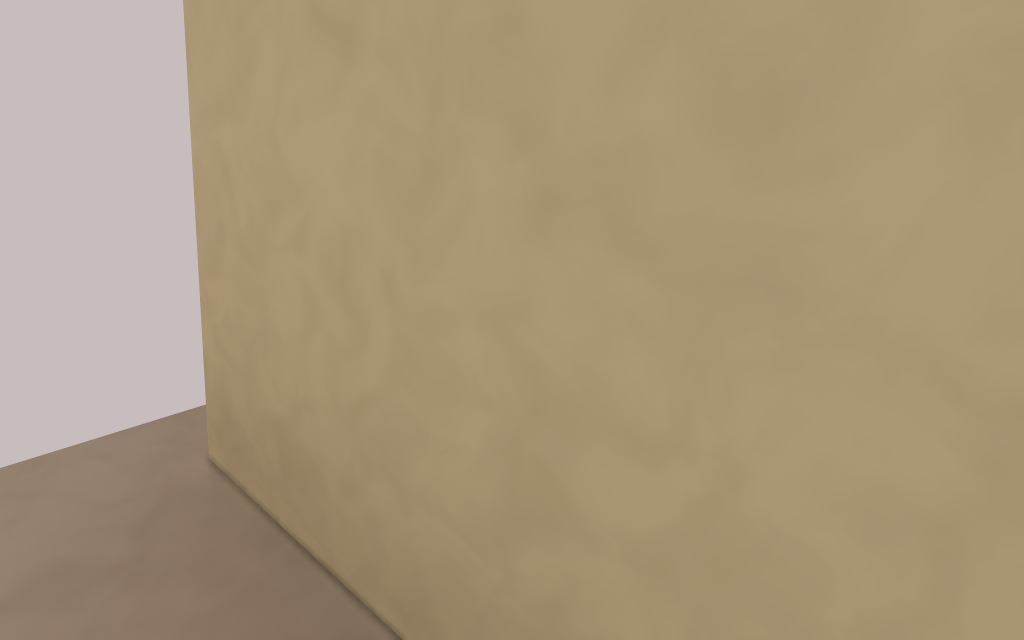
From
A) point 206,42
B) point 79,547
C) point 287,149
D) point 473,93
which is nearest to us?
point 473,93

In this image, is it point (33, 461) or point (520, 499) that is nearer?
point (520, 499)

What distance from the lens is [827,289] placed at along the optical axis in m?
0.920

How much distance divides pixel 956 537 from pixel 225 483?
314.4 cm

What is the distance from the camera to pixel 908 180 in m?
0.823

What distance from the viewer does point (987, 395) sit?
819mm

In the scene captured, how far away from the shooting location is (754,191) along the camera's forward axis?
95.8 centimetres

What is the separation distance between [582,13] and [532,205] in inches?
18.07

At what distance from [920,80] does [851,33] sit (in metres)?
0.144

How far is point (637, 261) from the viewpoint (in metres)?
1.123

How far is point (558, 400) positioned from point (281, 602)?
175.1cm

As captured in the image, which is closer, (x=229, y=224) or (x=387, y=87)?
(x=387, y=87)

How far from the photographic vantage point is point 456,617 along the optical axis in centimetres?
178.0

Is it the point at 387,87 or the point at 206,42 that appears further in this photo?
the point at 206,42

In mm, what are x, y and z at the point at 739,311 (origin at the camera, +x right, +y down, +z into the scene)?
(505, -19, 1018)

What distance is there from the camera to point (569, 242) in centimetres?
121.4

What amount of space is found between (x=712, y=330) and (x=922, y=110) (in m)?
0.531

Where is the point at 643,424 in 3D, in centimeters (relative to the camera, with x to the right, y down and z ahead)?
(34.3, 27.3, 119.5)

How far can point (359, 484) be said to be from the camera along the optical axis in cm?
197.6

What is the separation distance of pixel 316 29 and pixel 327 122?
30.4 centimetres

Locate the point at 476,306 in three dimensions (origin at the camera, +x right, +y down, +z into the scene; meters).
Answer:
(-0.111, -0.042, 1.430)

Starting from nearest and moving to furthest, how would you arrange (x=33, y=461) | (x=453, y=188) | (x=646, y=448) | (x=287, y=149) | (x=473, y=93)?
(x=646, y=448) → (x=473, y=93) → (x=453, y=188) → (x=287, y=149) → (x=33, y=461)

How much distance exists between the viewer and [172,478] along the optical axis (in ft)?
8.657
